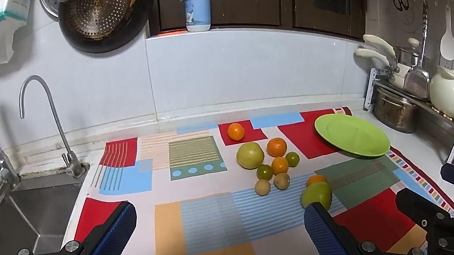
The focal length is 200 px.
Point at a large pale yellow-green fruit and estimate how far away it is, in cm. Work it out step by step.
Position in the image: (251, 155)
Opposite edges: (240, 146), (259, 165)
Span in the image = √((259 - 240)² + (165 - 146)²) = 27 px
True span ≈ 4.9 cm
Distance from the camera = focal length × true span / span in the image = 200 × 4.9 / 27 = 36.3 cm
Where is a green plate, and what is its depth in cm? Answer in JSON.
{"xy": [352, 134], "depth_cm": 46.8}
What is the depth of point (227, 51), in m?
0.452
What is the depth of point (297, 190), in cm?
32.6
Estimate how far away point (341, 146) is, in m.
0.402
